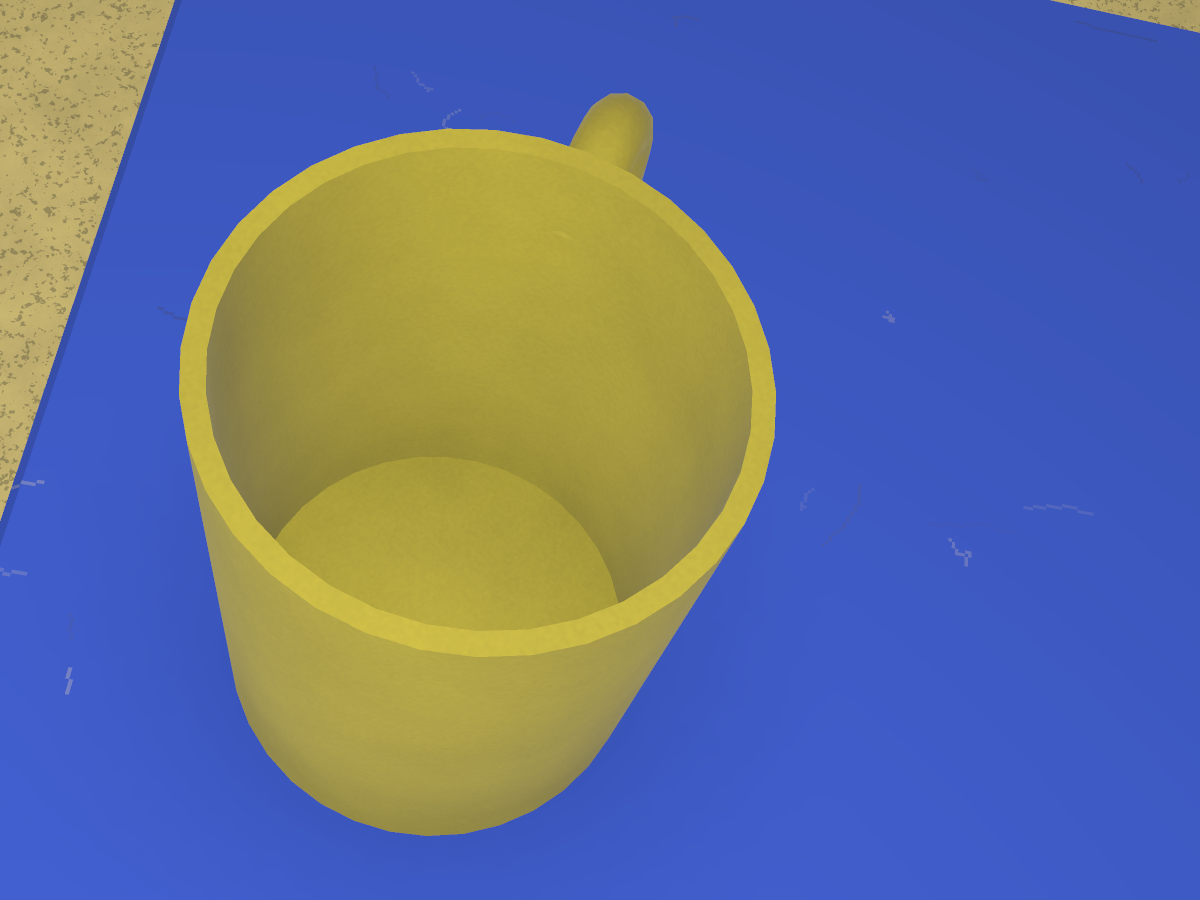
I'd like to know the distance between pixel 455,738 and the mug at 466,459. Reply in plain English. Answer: roughly 9.0 centimeters
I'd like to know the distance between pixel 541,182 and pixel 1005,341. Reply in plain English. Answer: roughly 14.8 centimeters
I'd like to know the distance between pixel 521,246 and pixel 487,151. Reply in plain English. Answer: roughly 2.2 centimeters
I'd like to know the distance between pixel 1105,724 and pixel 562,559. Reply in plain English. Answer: roughly 10.6 centimeters
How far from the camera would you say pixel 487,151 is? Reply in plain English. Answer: 19.4 centimeters, roughly.
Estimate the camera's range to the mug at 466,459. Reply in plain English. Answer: The mug at 466,459 sits about 27.8 centimeters away.
